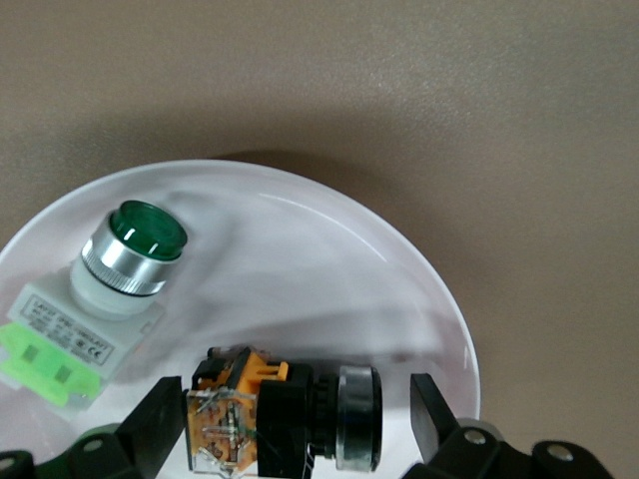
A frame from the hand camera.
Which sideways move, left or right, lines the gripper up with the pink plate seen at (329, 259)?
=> right
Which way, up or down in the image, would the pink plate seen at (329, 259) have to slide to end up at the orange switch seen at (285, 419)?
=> down
